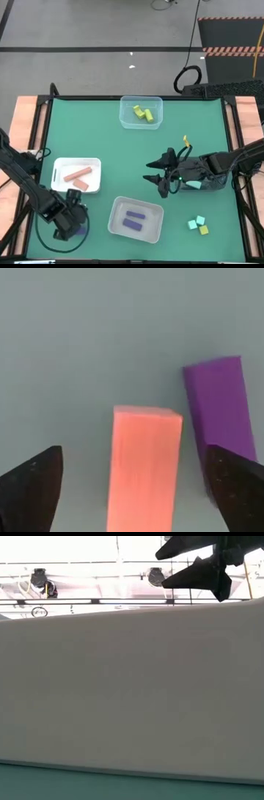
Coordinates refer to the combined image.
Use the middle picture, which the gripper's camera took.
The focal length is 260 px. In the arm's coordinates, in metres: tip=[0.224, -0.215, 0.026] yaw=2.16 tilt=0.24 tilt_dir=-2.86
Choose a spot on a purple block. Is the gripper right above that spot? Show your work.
Purple block: at (222, 420)
Where the gripper would land: (133, 460)
Offset right in the image ≈ 0.042 m
Offset up in the image ≈ 0.015 m
Image right, in the arm's axes = (cos(yaw), sin(yaw)) = (cos(2.16), sin(2.16)) = (-0.556, 0.831)
Image up, in the arm's axes = (-sin(yaw), cos(yaw)) = (-0.831, -0.556)
Move = offset right × image right + offset up × image up = 0.042 × (-0.556, 0.831) + 0.015 × (-0.831, -0.556) = (-0.036, 0.027) m
Target = tip + move = (0.224, -0.215) + (-0.036, 0.027) = (0.188, -0.188) m
Distance to move = √((-0.036)² + 0.027²) = 0.045 m
Lined up (within 0.02 m)? 0.045 ≥ 0.02, so no
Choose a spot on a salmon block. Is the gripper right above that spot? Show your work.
Salmon block: at (144, 474)
Where the gripper would land: (133, 460)
Offset right in the image ≈ 0.004 m
Offset up in the image ≈ -0.005 m
Image right, in the arm's axes = (cos(yaw), sin(yaw)) = (cos(2.16), sin(2.16)) = (-0.556, 0.831)
Image up, in the arm's axes = (-sin(yaw), cos(yaw)) = (-0.831, -0.556)
Move = offset right × image right + offset up × image up = 0.004 × (-0.556, 0.831) + (-0.005) × (-0.831, -0.556) = (0.002, 0.006) m
Target = tip + move = (0.224, -0.215) + (0.002, 0.006) = (0.226, -0.209) m
Distance to move = √(0.002² + 0.006²) = 0.006 m
Lined up (within 0.02 m)? 0.006 < 0.02, so yes
